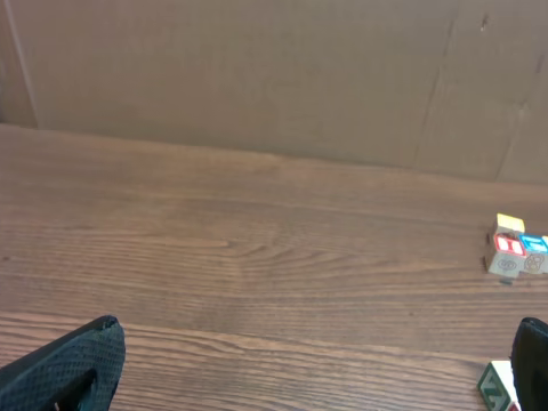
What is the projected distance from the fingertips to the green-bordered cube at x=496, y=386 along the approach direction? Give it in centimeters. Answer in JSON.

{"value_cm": 10.9}

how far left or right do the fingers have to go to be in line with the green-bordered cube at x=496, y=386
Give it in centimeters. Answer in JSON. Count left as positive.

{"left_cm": -13.1}

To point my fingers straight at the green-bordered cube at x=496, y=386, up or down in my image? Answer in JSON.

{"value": "down"}

